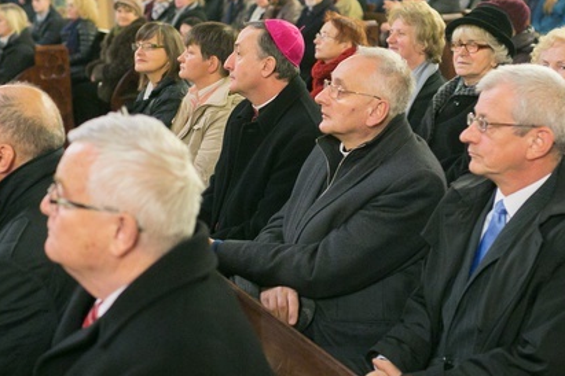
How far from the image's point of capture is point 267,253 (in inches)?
110

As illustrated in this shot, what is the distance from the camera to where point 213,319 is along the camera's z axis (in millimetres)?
1541

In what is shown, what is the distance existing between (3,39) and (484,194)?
559 cm

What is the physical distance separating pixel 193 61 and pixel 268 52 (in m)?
0.73

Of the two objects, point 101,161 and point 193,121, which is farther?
point 193,121

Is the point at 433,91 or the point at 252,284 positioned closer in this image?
the point at 252,284

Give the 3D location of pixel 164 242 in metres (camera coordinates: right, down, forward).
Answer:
(-0.21, 0.10, 1.62)

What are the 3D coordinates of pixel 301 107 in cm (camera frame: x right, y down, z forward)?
(7, -31, 349)

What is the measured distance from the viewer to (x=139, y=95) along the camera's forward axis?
16.7ft

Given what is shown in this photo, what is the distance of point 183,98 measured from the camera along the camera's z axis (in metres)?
4.53

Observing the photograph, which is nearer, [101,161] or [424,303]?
[101,161]

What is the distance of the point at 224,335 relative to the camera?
1.54m

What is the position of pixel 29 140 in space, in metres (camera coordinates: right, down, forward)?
(-0.68, -0.13, 2.40)

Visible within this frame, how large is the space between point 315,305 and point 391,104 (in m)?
0.65

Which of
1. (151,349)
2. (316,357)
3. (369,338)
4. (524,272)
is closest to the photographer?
(151,349)

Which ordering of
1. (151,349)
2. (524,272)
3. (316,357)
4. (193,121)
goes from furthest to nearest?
(193,121) → (524,272) → (316,357) → (151,349)

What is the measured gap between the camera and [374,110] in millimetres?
2774

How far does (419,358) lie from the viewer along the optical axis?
7.90 ft

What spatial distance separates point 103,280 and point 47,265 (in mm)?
473

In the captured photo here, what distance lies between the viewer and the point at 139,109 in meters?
4.82

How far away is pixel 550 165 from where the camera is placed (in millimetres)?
2317

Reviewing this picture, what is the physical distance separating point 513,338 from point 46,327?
3.62 ft

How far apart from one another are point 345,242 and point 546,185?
0.61 meters
